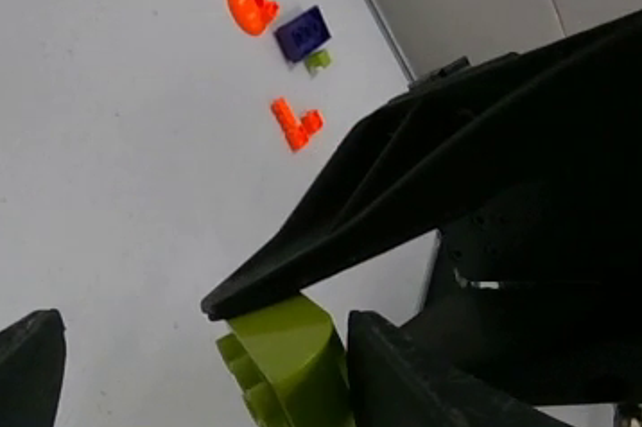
Q: Someone says the orange lego at pixel (251, 9) is farther from the camera than the lime-green lego at pixel (284, 354). Are they right?
A: Yes.
Q: If y increases upward from the bottom of the image, is the y of the lime-green lego at pixel (284, 354) minus the y of the orange lego at pixel (251, 9) negative or positive?
A: Negative.
